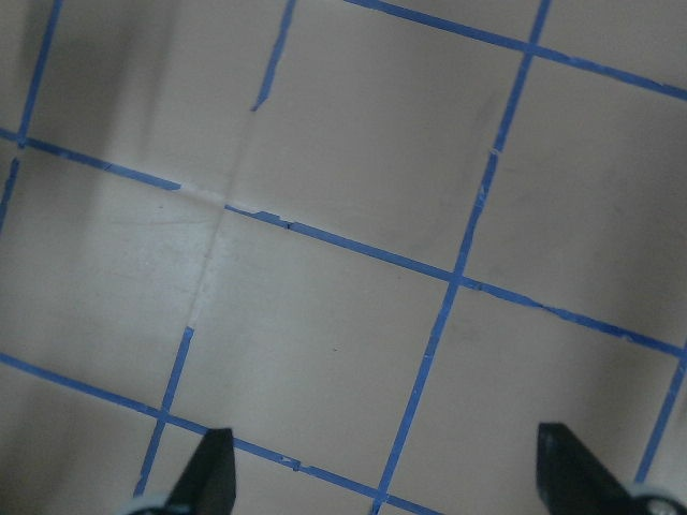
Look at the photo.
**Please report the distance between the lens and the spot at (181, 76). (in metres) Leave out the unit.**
0.521

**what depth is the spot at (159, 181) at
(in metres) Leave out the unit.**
0.527

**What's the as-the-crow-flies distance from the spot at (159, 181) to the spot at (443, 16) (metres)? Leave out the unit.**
0.336

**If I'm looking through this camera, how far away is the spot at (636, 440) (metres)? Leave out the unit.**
0.495

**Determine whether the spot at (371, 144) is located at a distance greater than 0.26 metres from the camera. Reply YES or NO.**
YES.

